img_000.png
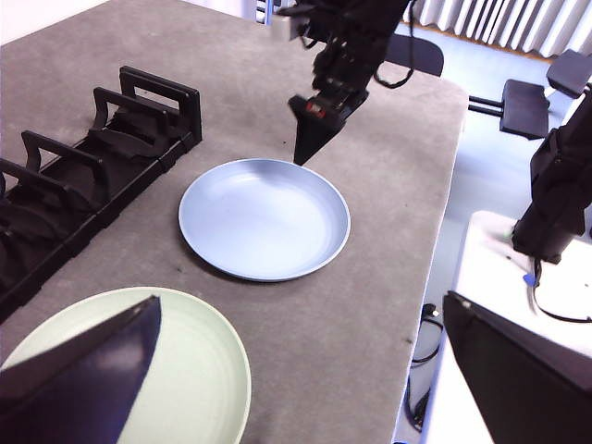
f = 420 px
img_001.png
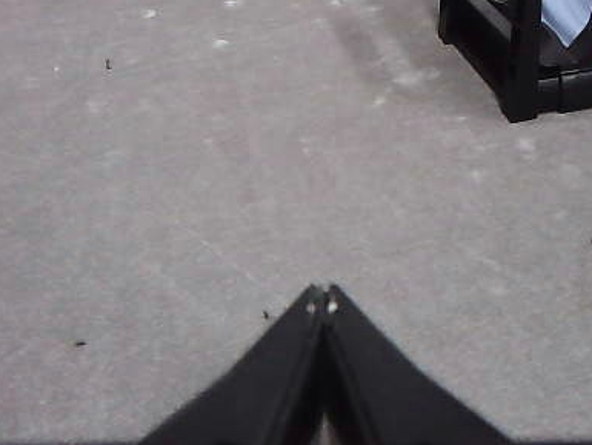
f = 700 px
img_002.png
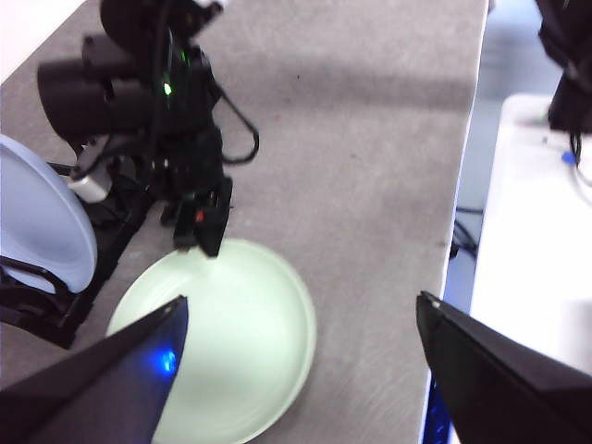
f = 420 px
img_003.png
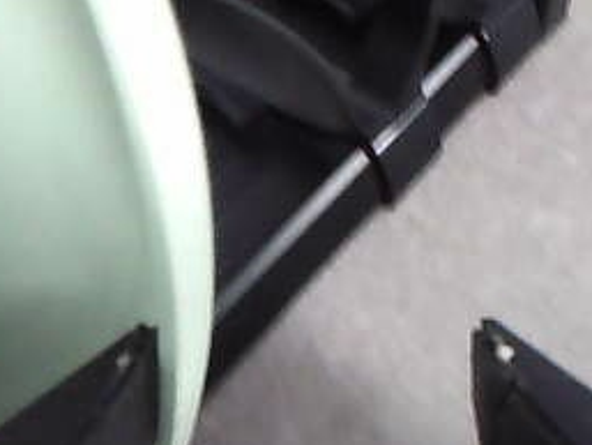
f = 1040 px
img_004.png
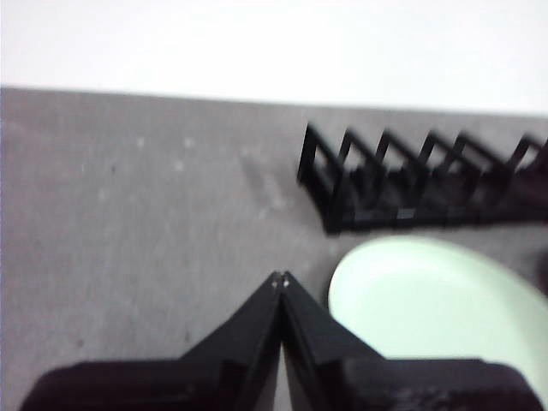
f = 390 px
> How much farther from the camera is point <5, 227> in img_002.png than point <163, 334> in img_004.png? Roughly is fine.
180 millimeters.
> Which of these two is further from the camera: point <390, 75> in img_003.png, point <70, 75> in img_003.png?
Point <390, 75> in img_003.png.
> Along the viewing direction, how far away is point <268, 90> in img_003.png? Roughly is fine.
282 millimeters.
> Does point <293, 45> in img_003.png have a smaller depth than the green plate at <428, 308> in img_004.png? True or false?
True.
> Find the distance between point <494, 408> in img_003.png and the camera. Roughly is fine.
120 millimeters.
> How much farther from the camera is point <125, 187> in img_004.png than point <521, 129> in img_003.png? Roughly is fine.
144 millimeters.
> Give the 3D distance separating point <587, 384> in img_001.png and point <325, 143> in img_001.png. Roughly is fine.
183 millimeters.
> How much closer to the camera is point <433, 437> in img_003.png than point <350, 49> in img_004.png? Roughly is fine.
505 millimeters.
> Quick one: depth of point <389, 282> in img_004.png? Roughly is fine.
370 millimeters.
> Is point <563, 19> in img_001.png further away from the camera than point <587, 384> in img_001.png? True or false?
True.
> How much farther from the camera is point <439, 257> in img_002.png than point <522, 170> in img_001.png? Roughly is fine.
91 millimeters.
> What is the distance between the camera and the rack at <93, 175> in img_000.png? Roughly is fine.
460 millimeters.
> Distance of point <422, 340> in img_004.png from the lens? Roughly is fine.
316 millimeters.
